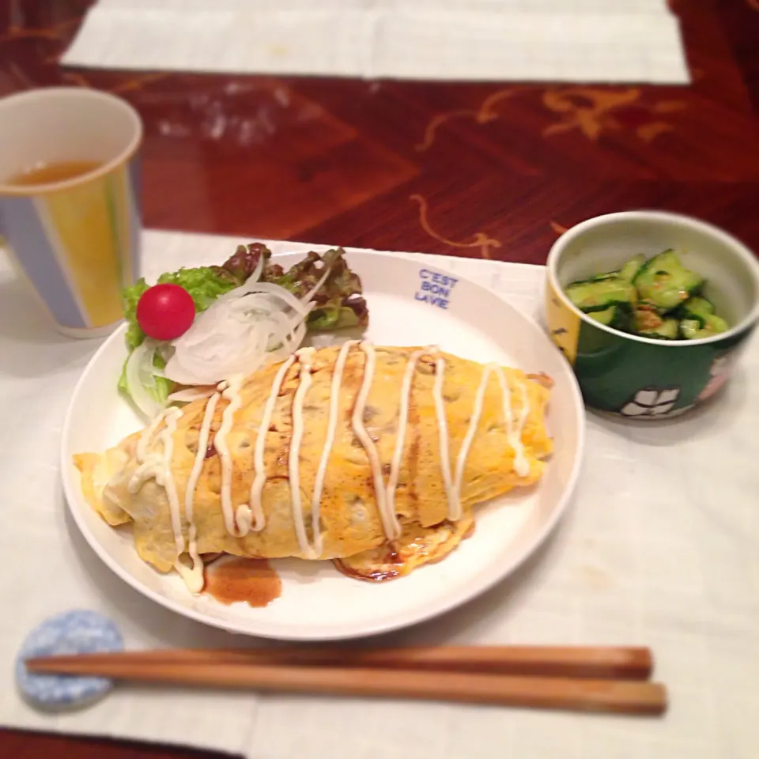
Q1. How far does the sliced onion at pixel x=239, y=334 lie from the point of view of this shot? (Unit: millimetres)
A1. ~499 mm

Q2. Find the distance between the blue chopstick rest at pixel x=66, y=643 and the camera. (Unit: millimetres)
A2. ~413 mm

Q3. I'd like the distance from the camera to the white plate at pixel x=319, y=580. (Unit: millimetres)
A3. ~436 mm

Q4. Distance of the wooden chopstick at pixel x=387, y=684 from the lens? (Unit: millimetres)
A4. ~398 mm

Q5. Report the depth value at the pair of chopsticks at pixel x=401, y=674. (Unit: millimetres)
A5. ~400 mm

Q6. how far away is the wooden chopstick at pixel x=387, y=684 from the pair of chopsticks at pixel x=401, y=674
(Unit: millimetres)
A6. ~6 mm

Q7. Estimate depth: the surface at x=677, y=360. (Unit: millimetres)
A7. ~443 mm

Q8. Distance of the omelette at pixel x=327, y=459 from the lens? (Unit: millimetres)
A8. ~436 mm

